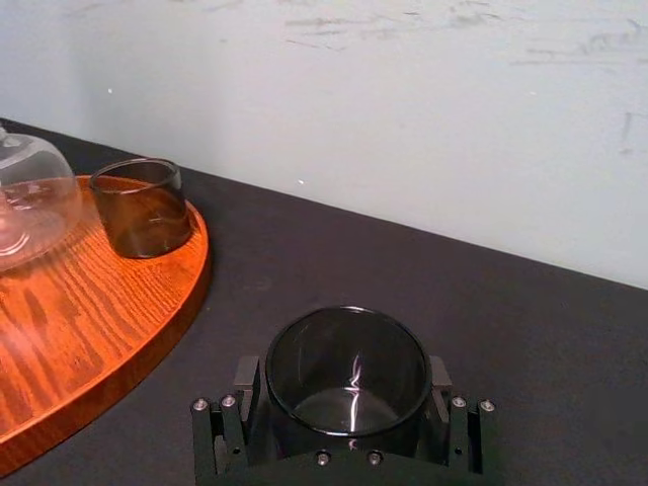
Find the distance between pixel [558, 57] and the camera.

0.262 m

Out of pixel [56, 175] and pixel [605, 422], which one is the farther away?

pixel [56, 175]

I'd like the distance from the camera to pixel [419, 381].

0.169 m

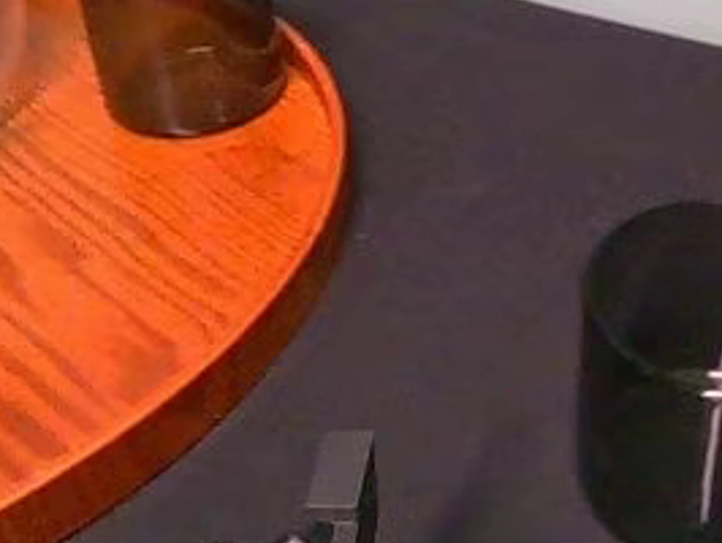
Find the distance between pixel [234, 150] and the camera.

0.385 m

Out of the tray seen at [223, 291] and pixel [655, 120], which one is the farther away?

pixel [655, 120]

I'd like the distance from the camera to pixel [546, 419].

0.282 m

